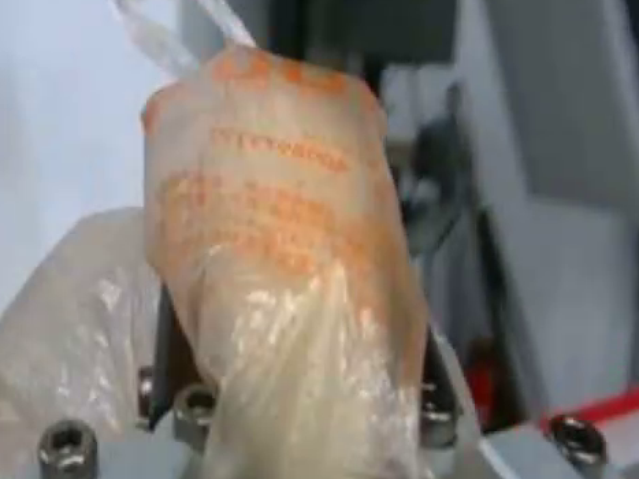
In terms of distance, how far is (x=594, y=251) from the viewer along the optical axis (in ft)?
9.059

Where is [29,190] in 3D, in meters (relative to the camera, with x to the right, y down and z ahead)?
(-0.413, -0.052, 0.896)

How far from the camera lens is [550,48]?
67.35 inches

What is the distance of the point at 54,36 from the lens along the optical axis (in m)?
0.851

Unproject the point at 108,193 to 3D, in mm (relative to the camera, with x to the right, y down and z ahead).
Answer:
(-278, -46, 846)

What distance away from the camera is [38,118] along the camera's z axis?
0.876 m

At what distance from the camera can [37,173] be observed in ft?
2.910

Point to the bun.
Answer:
(281, 312)

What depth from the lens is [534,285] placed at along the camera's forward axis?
284.4cm

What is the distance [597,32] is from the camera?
1546 millimetres

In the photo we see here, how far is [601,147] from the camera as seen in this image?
1679mm
